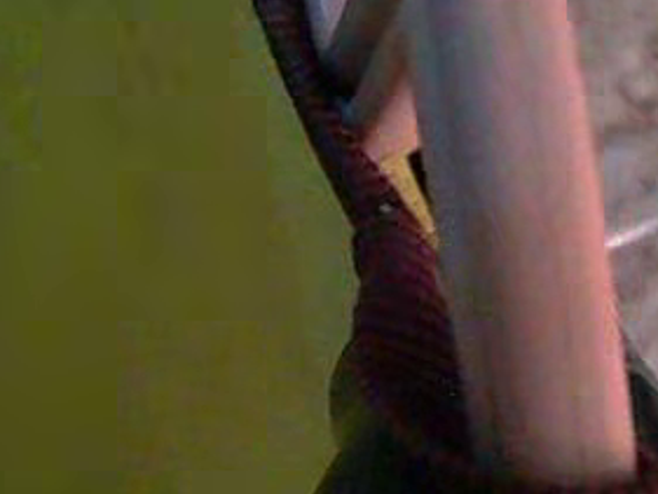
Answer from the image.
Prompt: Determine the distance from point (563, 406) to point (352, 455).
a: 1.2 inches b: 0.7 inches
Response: b

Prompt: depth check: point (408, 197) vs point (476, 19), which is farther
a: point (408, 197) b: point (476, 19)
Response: a

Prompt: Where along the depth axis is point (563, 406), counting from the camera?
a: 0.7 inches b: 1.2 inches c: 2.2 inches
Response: c

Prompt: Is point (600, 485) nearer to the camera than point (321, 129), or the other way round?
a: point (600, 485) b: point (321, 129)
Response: a

